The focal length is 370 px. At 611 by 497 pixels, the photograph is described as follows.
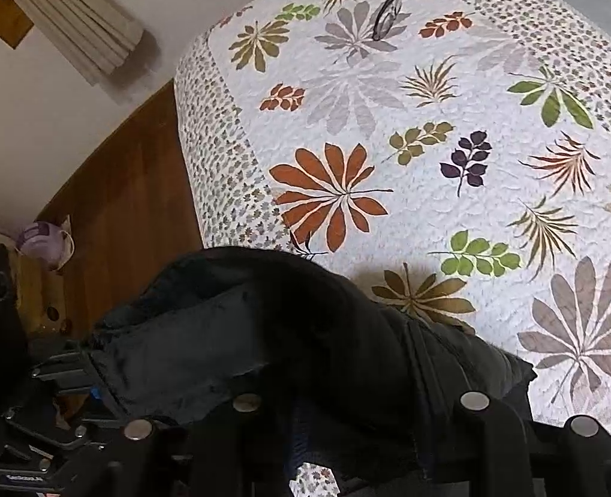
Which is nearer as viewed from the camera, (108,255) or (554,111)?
(554,111)

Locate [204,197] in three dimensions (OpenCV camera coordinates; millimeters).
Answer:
(-180, -88, 629)

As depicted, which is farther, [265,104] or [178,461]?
[265,104]

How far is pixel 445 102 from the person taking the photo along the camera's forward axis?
0.491 m

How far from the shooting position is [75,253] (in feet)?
5.253

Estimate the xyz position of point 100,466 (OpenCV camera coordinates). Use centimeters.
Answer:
(-4.8, 4.8, 6.3)

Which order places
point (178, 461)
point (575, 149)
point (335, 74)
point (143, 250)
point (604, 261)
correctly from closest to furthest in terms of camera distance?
1. point (178, 461)
2. point (604, 261)
3. point (575, 149)
4. point (335, 74)
5. point (143, 250)

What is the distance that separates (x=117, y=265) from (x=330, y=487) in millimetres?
1351

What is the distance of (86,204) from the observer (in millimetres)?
1657

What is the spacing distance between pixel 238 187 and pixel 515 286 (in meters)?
0.428

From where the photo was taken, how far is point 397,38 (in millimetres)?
551

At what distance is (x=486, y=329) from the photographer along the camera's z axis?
39.1cm

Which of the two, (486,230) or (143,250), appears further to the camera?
(143,250)

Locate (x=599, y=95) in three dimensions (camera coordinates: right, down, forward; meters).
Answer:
(0.439, -0.236, 0.392)

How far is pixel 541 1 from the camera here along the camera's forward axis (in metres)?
0.461

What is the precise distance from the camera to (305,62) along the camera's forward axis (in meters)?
0.601

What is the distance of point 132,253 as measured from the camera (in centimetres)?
141.6

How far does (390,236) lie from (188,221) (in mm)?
1026

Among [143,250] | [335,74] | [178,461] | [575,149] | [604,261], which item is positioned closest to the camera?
[178,461]

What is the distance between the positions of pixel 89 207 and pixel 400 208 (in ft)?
5.598

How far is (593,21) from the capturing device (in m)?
0.410

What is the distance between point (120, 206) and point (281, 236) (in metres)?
1.312

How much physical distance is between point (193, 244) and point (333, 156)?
2.901 ft
